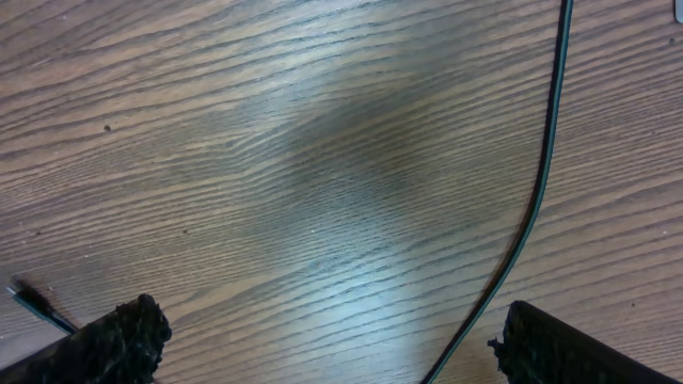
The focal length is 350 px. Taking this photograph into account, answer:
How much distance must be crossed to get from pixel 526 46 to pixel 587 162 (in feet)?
0.258

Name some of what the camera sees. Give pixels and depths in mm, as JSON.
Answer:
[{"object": "charger", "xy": [548, 139], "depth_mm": 197}]

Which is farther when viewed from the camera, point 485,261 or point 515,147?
point 485,261

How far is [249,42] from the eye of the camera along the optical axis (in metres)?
0.186

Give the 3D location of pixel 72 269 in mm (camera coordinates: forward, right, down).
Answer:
(240, -186, 55)

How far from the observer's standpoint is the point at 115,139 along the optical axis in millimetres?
207

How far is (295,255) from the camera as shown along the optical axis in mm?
230

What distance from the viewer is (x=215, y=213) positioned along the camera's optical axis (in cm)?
22.1

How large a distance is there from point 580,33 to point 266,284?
9.30 inches

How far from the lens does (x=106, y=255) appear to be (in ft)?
0.770

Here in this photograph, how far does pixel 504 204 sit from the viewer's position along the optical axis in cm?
21.2

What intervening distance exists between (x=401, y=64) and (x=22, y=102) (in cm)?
22.1

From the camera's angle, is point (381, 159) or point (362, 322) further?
point (362, 322)

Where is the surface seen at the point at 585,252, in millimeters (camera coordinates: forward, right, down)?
(221, 159, 40)

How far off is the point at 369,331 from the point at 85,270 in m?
0.204

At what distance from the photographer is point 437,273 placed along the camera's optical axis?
0.231 metres

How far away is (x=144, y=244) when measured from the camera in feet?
0.758
